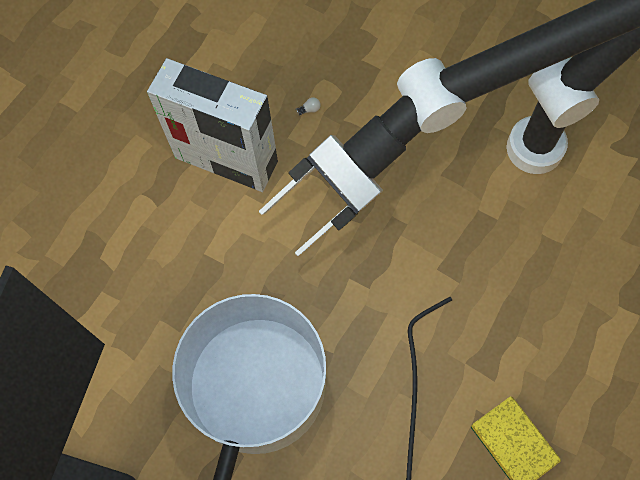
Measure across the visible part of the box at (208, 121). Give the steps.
True size: about 20.0 cm
Endpoints: (150, 99), (275, 148)
Size in pixels = sqrt((275 - 150)^2 + (148 - 99)^2) = 134 px
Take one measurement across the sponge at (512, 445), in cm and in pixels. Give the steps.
True size: about 7.2 cm
Endpoints: (494, 459), (535, 428)
Size in pixels = sqrt((535 - 494)^2 + (459 - 428)^2) = 51 px
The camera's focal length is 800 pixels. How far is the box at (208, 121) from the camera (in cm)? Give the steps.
Distance from the camera = focal length * true size / size in pixels = 800 * 20.0 / 134 = 119.4 cm
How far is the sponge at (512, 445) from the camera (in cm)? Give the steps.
Distance from the camera = focal length * true size / size in pixels = 800 * 7.2 / 51 = 112.9 cm
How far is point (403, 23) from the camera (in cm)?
135.2
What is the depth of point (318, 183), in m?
1.25
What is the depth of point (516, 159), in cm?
123.4
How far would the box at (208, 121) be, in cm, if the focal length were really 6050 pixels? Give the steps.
Distance from the camera = focal length * true size / size in pixels = 6050 * 20.0 / 134 = 903.0 cm
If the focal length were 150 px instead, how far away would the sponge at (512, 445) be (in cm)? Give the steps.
Distance from the camera = focal length * true size / size in pixels = 150 * 7.2 / 51 = 21.2 cm
